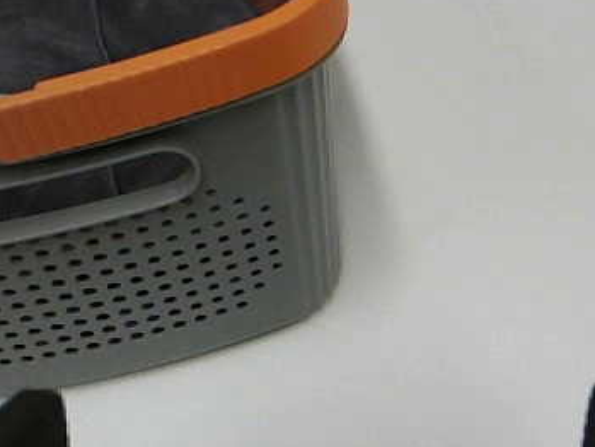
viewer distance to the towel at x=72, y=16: 494 millimeters
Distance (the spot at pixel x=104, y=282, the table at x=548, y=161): 276 millimeters
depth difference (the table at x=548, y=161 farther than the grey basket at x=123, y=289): 127 millimeters
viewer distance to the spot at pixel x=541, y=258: 452 millimeters
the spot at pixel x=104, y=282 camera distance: 367 millimeters
